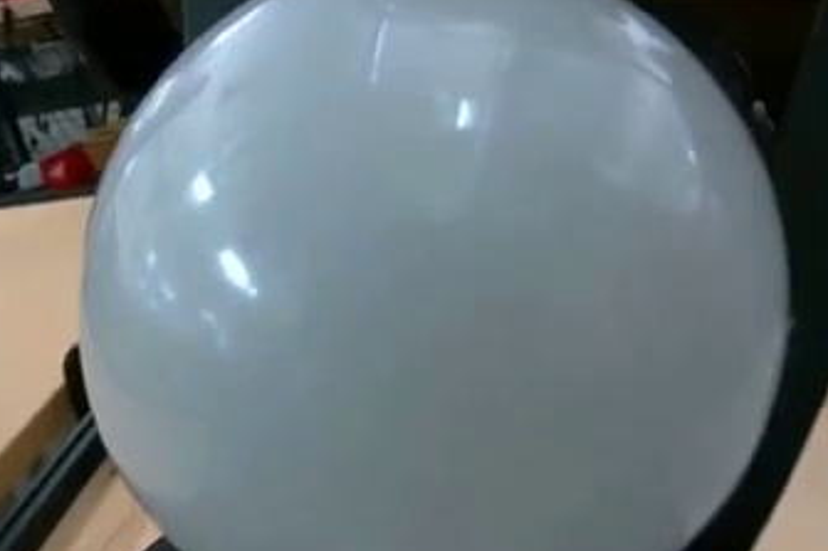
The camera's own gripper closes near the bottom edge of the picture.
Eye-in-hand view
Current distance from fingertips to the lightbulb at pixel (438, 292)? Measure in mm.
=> Measured from the fingertips, the lightbulb at pixel (438, 292) is 65 millimetres away.
